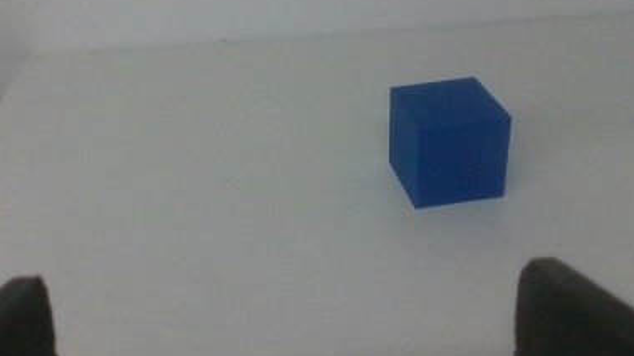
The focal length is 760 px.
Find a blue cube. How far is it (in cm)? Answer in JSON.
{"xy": [452, 123], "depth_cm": 39.3}
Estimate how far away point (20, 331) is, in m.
0.10
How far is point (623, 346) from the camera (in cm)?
8.8
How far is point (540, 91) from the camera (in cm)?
52.8
